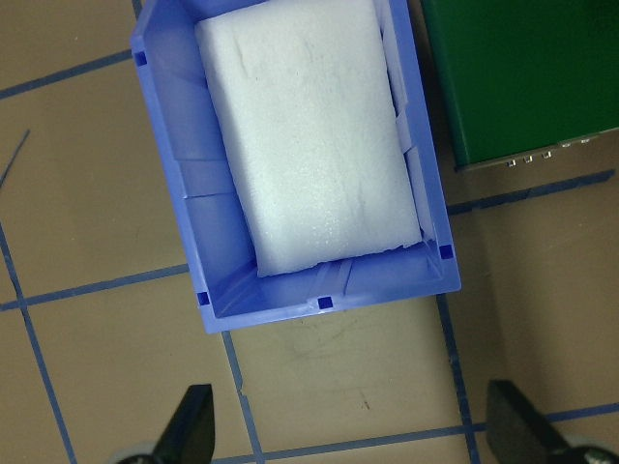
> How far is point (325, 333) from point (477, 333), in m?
Approximately 0.160 m.
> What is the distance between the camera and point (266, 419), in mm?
517 mm.
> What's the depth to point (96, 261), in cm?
Depth: 51.9 cm.
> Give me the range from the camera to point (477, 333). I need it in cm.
It's about 47.0 cm away.
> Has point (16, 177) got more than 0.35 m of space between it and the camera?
Yep
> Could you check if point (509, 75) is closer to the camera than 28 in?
Yep
